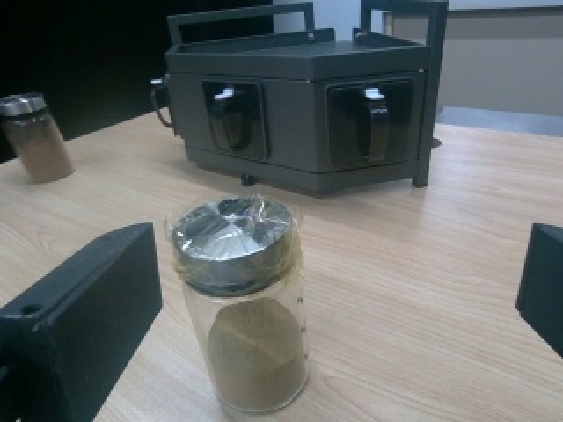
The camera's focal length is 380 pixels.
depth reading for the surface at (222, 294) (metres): 0.16
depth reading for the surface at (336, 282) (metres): 0.28
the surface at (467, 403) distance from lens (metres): 0.19
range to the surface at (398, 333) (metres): 0.23
